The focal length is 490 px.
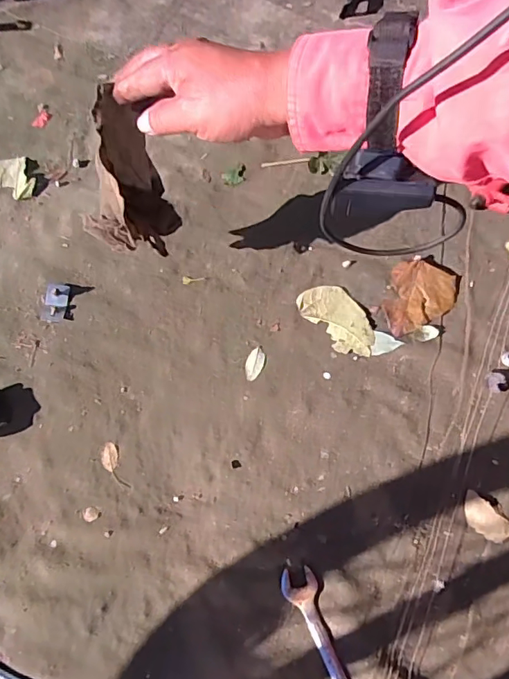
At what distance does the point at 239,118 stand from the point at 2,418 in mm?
409

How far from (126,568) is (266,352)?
27.7 centimetres

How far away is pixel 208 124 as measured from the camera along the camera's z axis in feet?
1.132

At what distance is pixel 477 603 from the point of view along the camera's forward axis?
495 millimetres

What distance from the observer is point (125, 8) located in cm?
82.3

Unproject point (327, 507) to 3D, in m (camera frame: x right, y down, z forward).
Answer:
(0.079, 0.181, 0.529)

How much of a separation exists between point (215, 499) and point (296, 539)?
0.094m

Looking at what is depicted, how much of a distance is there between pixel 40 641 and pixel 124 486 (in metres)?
0.157

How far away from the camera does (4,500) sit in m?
0.521

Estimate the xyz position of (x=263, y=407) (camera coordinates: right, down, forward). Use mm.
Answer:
(10, 78, 567)

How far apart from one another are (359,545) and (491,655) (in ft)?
0.509

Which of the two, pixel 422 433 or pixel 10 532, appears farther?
pixel 422 433

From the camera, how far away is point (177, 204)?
0.680m

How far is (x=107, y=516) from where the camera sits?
518 millimetres

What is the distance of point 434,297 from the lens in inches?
24.64

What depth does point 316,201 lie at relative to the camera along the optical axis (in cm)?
67.3

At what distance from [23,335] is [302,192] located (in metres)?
0.410

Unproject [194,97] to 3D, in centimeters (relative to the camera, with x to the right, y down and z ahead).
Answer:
(-4.1, -16.5, 33.6)

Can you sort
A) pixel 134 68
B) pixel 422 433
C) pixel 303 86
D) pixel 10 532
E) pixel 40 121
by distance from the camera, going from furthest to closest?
pixel 40 121
pixel 422 433
pixel 10 532
pixel 134 68
pixel 303 86

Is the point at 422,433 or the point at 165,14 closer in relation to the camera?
the point at 422,433

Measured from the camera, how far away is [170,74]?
35.2 centimetres

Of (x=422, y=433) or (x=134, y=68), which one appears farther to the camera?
(x=422, y=433)

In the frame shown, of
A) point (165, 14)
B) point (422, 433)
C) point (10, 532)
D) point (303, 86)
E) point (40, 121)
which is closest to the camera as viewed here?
point (303, 86)
